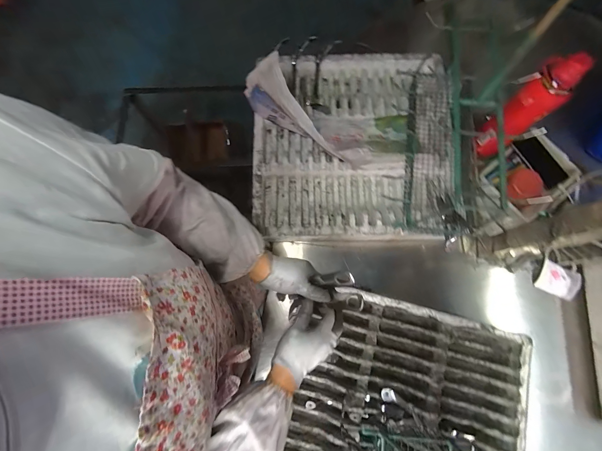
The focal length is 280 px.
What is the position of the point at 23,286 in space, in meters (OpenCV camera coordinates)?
(-0.155, 0.034, 0.155)

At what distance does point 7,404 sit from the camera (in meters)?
0.15

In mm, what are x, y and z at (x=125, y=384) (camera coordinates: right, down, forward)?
(-126, 114, 199)

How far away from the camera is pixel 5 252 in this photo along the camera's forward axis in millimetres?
158

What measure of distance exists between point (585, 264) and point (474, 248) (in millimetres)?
252

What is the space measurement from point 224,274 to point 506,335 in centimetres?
65.3

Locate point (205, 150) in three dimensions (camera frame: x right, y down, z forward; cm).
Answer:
(-46.8, -36.7, 136.2)

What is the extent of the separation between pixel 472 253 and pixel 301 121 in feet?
1.85

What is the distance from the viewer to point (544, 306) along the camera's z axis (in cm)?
70.3

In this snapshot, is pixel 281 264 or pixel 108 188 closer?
pixel 108 188

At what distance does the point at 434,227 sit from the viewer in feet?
2.31

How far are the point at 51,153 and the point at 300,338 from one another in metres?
0.35

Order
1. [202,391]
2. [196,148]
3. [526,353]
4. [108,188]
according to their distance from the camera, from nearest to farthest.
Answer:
[108,188] → [202,391] → [526,353] → [196,148]

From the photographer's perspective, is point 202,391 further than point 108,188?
Yes

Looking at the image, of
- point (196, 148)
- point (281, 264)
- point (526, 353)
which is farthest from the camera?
point (196, 148)

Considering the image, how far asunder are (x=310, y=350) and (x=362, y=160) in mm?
483

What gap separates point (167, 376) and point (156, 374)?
15 mm

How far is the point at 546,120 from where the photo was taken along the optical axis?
87.7 cm

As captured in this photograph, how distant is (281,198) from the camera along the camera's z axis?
0.76 meters

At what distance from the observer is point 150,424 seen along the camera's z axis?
7.81 inches

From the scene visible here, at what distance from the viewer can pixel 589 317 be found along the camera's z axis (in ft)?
2.27

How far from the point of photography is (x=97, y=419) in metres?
0.18
